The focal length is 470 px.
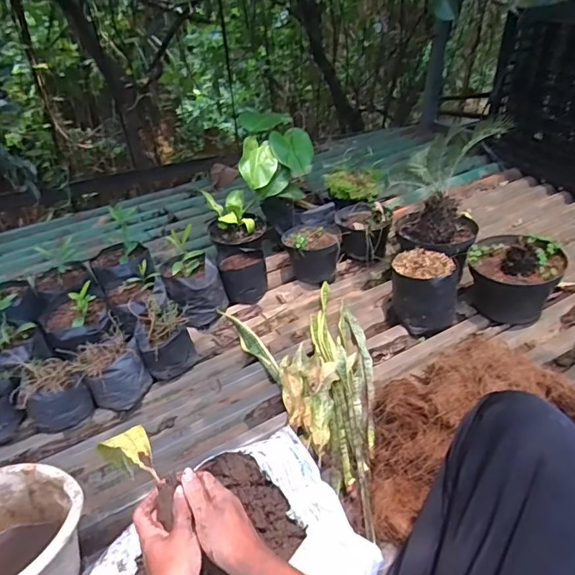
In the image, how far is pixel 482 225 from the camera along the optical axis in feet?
4.845

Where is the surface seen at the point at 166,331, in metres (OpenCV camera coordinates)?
(-0.276, 0.100, 1.078)

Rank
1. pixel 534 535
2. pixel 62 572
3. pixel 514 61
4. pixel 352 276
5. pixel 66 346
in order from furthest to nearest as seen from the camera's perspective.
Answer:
pixel 514 61 → pixel 352 276 → pixel 66 346 → pixel 62 572 → pixel 534 535

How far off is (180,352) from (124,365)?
0.438 ft

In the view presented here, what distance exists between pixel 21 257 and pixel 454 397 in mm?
1470

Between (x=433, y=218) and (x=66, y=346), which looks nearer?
(x=66, y=346)

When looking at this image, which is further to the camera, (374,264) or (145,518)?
(374,264)

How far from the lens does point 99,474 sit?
897mm

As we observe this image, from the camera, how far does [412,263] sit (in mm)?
1131

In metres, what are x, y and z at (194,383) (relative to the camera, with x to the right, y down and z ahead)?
(-0.215, 0.222, 1.087)

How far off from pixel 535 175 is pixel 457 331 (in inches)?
39.17

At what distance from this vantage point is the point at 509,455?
0.441 metres

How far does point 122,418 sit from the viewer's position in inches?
40.50

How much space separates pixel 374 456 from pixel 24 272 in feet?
4.099

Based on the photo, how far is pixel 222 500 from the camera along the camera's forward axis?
53.6 cm

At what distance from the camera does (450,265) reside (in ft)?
3.548

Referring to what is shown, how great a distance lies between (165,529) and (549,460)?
16.33 inches

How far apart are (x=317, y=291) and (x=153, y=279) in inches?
17.11

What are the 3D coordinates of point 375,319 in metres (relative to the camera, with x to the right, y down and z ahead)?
(0.225, 0.082, 1.207)

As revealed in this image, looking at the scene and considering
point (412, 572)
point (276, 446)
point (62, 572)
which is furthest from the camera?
point (276, 446)

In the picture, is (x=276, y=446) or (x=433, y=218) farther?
(x=433, y=218)

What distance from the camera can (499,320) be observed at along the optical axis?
1141 millimetres

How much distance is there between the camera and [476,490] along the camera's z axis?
0.442 metres
